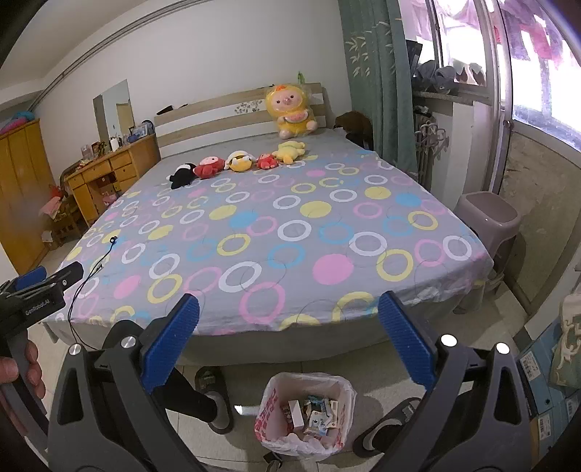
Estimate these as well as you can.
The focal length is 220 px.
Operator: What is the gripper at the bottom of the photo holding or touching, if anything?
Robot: Nothing, it is empty.
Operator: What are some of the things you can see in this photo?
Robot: There is a bed, several plush toys, a pink bin with rubbish in it, a wooden desk, a mirror and a green curtain.
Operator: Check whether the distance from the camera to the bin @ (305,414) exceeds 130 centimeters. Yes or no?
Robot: no
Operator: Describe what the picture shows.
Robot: It shows a bedroom with a large bed covered in a circle-patterned sheet, seen from behind an open black gripper, with a hand holding another device at the left.
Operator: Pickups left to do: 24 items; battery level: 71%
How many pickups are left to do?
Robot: There are 24 items left to pick up.
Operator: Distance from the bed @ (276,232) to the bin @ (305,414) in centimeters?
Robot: 59.4 centimeters
